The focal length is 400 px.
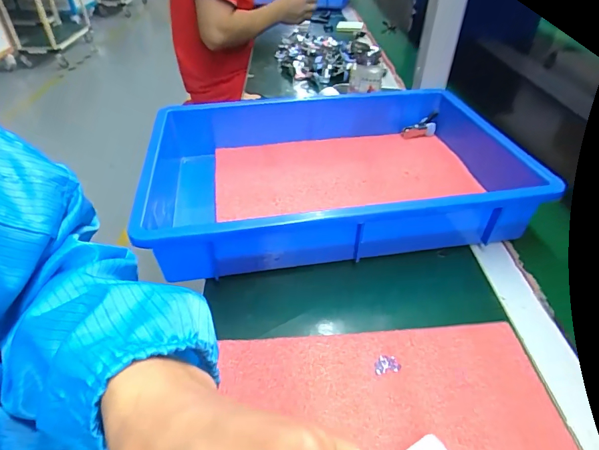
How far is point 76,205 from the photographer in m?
0.288

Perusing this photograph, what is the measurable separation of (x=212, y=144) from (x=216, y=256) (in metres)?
0.273

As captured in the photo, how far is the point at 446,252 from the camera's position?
1.482 ft

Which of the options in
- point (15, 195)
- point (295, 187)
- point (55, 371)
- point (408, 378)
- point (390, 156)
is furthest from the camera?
point (390, 156)

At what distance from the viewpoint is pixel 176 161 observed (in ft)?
1.979

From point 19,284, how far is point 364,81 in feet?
1.776

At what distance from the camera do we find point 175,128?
58.1 centimetres

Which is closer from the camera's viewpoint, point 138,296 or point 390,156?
point 138,296

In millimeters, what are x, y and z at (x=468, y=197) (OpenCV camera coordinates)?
(168, -28, 394)

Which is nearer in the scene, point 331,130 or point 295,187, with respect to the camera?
point 295,187

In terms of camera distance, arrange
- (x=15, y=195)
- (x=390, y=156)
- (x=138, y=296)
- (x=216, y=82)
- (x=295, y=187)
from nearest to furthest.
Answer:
(x=138, y=296) → (x=15, y=195) → (x=295, y=187) → (x=390, y=156) → (x=216, y=82)

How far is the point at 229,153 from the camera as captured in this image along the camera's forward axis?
598 millimetres

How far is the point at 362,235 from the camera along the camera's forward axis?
0.402 m

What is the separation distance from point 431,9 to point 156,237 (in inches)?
18.92

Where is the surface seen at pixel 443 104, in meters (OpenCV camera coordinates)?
(0.219, -0.182, 0.601)

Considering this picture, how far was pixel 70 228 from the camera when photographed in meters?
0.289

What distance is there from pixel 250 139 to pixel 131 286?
42.0 centimetres

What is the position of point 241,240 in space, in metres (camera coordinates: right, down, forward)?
(-0.056, 0.015, 0.379)

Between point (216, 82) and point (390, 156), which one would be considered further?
point (216, 82)

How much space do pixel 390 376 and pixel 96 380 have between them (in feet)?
0.759

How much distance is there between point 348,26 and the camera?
1.196 m

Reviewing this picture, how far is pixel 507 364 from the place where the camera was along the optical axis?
0.329 m

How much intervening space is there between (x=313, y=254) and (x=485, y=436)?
0.704ft
